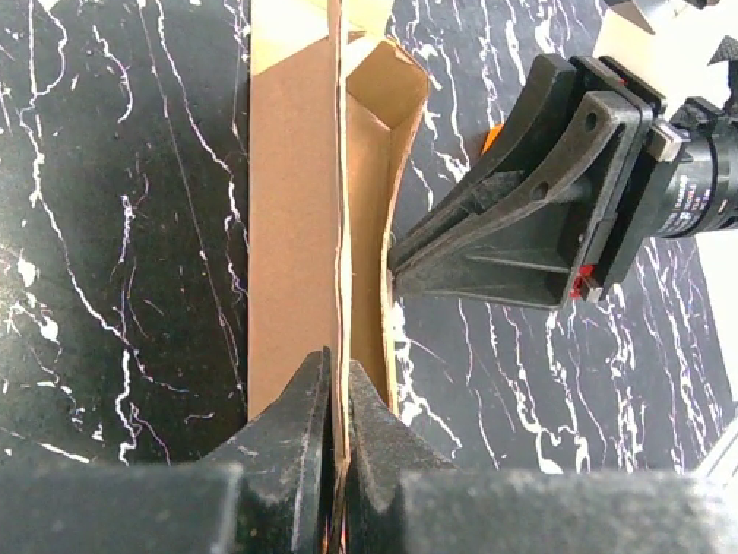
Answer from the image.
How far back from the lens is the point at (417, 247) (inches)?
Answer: 11.2 in
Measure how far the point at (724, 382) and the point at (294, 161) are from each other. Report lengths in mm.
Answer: 617 mm
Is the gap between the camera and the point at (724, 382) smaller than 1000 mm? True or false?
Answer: true
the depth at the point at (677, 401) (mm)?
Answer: 557 mm
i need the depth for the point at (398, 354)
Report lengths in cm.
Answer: 31.4 cm
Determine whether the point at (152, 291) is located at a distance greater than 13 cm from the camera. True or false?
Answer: true
